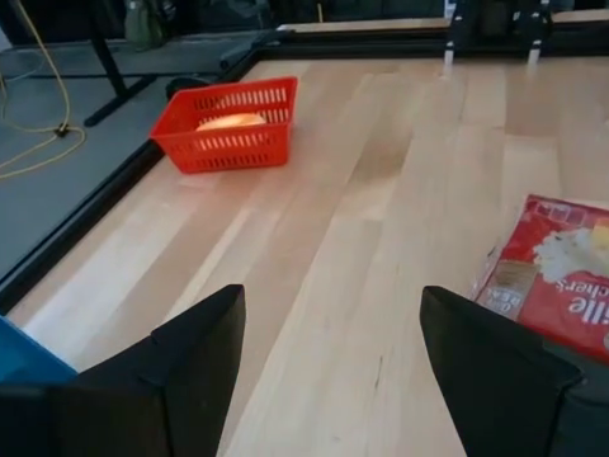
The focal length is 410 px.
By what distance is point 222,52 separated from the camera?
327.8 centimetres

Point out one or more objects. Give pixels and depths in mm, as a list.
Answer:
- red popcorn packet (595, 286): 261 mm

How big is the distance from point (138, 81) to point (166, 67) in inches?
10.31

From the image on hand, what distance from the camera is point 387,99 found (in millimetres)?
533

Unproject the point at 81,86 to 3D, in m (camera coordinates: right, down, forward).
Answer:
(-1.776, -1.127, 3.217)

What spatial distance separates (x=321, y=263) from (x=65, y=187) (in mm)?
2221

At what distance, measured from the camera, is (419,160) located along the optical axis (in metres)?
0.427

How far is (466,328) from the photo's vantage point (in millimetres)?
83

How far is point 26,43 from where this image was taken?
12.787ft

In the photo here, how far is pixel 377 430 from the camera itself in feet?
0.776

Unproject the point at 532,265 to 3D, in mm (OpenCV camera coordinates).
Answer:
(155, 26, 283)

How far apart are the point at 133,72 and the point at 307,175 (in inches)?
132.91

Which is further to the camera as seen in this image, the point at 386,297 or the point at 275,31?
the point at 275,31

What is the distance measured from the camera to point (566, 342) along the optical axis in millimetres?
243

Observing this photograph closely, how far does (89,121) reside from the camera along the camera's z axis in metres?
2.690

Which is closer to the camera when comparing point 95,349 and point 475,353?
point 475,353

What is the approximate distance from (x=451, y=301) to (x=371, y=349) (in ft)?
0.630

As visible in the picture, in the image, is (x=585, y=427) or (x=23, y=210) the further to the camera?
(x=23, y=210)
